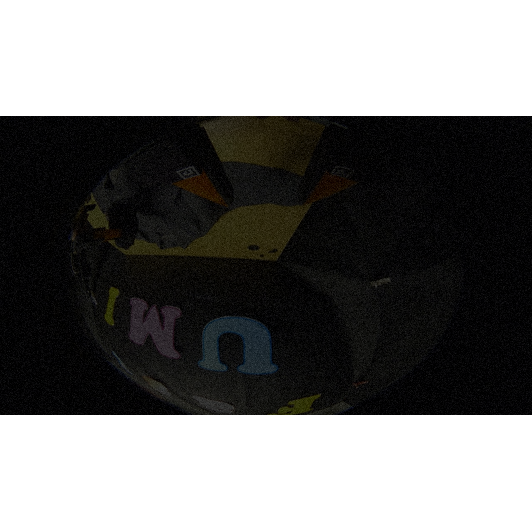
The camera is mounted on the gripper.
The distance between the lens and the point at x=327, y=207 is 58.5 cm.
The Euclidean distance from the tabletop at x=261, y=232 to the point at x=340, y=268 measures 41.1 cm.
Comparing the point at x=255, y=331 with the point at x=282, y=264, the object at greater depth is the point at x=282, y=264.
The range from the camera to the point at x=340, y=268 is 56.3 cm.
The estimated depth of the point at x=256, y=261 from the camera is 71.6 cm.
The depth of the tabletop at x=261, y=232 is 47.8 cm.
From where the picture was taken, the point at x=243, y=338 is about 44.5 cm away.
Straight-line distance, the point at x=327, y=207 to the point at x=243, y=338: 80.3 cm.
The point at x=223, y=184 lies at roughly 10.3 cm from the camera.
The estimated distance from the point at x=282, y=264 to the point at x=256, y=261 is 14.2 cm.
